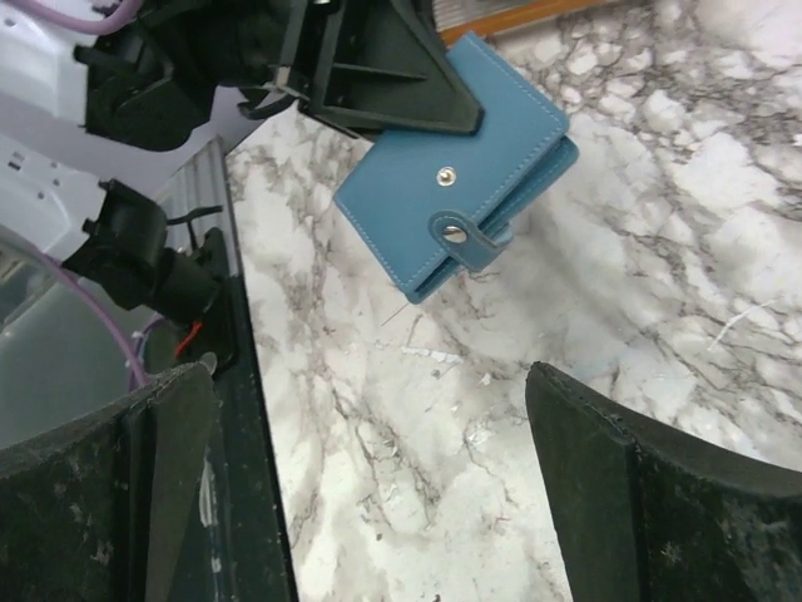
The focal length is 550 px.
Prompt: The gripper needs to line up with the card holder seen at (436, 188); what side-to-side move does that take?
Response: 2.9cm right

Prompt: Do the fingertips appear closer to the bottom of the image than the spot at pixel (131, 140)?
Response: yes

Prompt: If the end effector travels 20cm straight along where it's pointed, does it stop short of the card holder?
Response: no

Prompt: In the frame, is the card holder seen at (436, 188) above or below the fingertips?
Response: above

